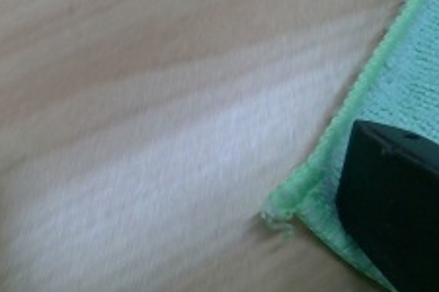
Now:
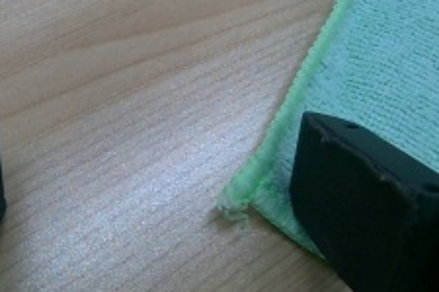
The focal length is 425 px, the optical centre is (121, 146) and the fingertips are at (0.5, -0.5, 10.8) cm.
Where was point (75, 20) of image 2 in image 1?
[109, 45]
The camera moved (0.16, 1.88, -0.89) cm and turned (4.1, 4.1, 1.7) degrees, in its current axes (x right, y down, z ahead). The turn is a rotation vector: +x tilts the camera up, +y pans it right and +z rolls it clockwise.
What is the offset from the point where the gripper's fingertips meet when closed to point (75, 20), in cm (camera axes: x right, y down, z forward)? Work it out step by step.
Match in image 1: (109, 45)
Lens distortion: small
With the camera's turn undone = (109, 45) rotated by (-4.1, -4.1, -1.7) degrees = (76, 77)
Shift in y = 77 − 20 = 57 px
Pixels from centre = 77 − 146 = -69 px
Depth = (focal length × move down − pixels from centre × move ahead) / shift = (425 × 1.88 − (-69) × (-0.89)) / 57 = (799 − 61.41) / 57 = 737.59 / 57 = 12.9 cm
Right of the camera = (x − centre x) × depth / focal length = (75 − 121) × 12.9 / 425 = -1.4 cm
Down from the camera = (y − centre y) × depth / focal length = (20 − 146) × 12.9 / 425 = -3.8 cm
Offset = (right, down, depth) − fingertips = (-1.4, -3.8, 12.9) − (0.5, -0.5, 10.8) = (-1.9, -3.3, 2.1) cm
Between the fingers? no
